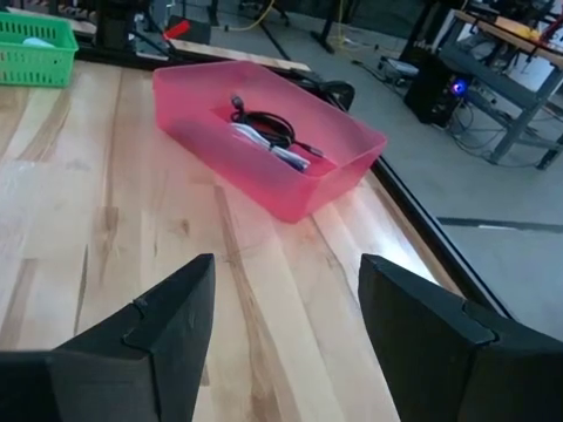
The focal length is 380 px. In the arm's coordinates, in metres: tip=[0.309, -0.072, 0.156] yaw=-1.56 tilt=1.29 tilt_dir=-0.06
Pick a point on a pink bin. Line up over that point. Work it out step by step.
Pink bin: at (343, 133)
Spot straight below the gripper: below the picture
Gap right in the picture ≈ 0.131 m
Gap up in the picture ≈ 0.391 m
Picture right, in the arm's axes = (cos(yaw), sin(yaw)) = (cos(-1.56), sin(-1.56)) = (0.011, -1.000)
Picture up, in the arm's axes = (-sin(yaw), cos(yaw)) = (1.000, 0.011)
Move = gap right × picture right + gap up × picture up = 0.131 × (0.011, -1.000) + 0.391 × (1.000, 0.011) = (0.392, -0.127) m
Target = tip + move = (0.309, -0.072) + (0.392, -0.127) = (0.701, -0.199) m
Distance to move = √(0.392² + (-0.127)²) = 0.412 m
Lined up to begin with (within 0.02 m)? 0.412 ≥ 0.02, so no
